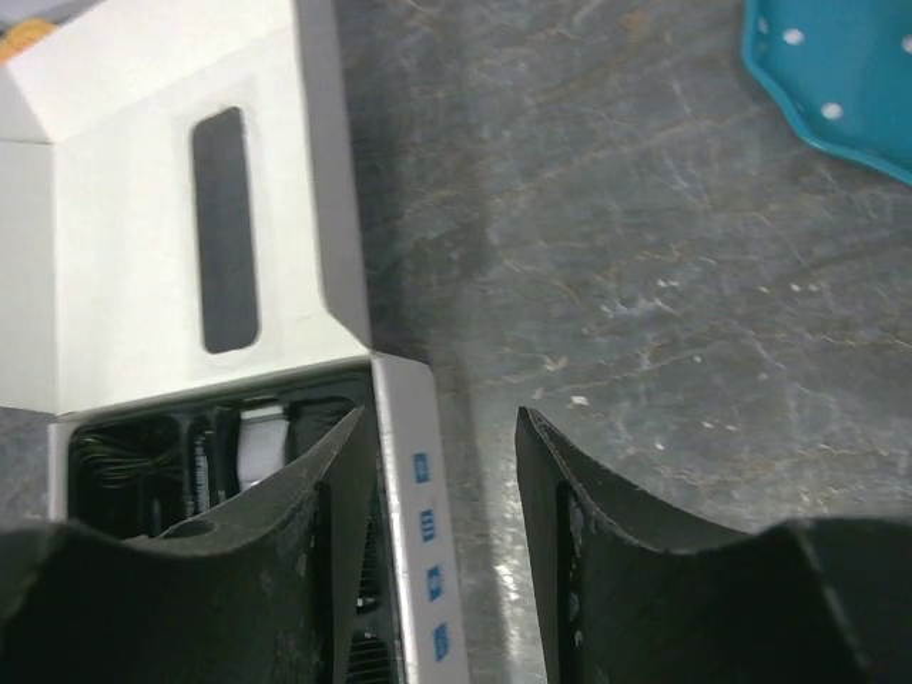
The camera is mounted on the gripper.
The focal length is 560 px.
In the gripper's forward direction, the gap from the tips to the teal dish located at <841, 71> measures 17.9 centimeters.
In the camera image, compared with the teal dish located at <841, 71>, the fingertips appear lower.
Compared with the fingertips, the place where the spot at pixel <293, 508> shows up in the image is lower.
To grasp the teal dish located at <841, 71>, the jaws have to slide right.
